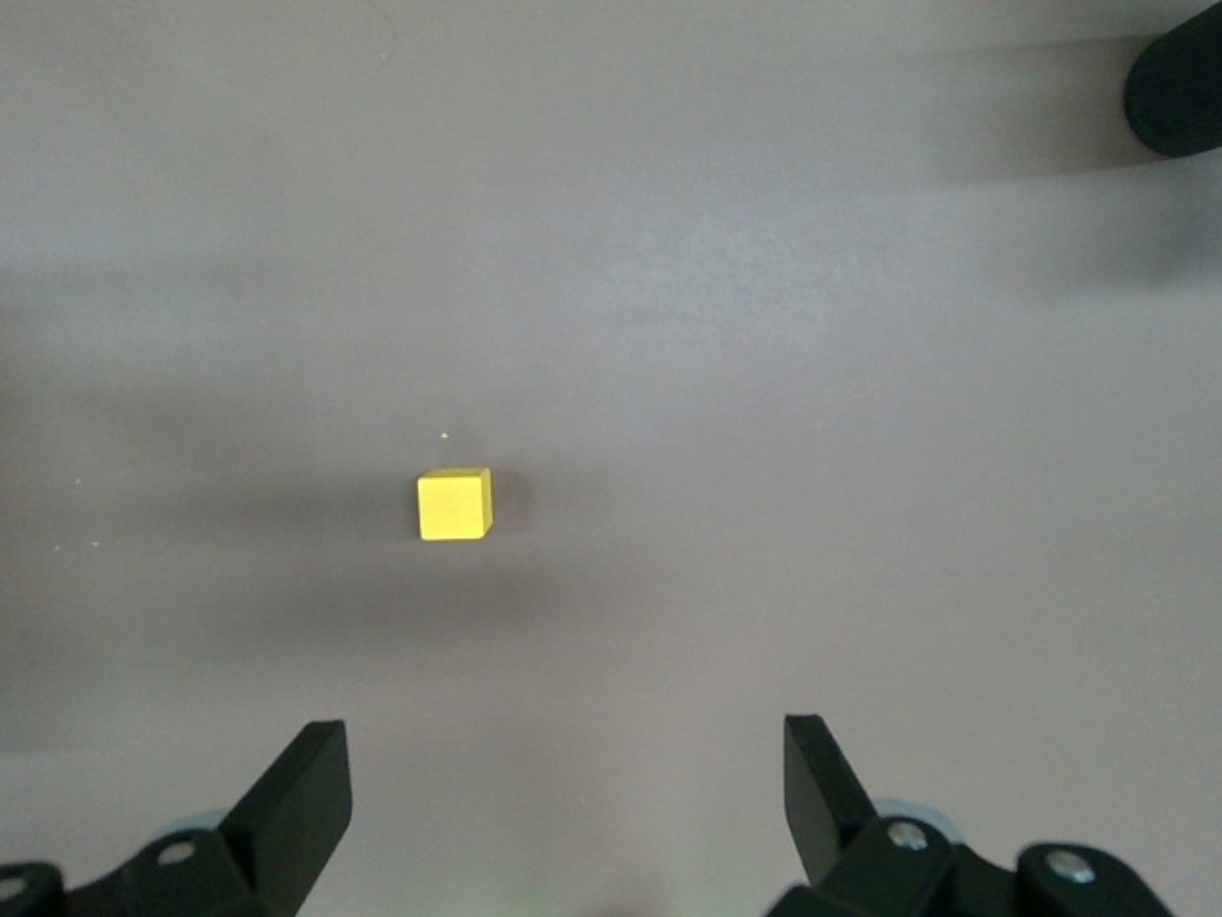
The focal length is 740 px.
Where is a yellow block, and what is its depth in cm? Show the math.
Location: (453, 507)
Endpoints: (453, 468), (457, 540)
Apparent span = √((457 − 453)² + (540 − 468)²) = 72 px
Real span ≈ 5.7 cm
Distance from the camera = focal length × real span ÷ apparent span = 740 × 5.7 ÷ 72 = 58.6 cm
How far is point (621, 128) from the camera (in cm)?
57.9
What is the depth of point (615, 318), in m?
0.60
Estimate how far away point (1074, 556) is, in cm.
63.0
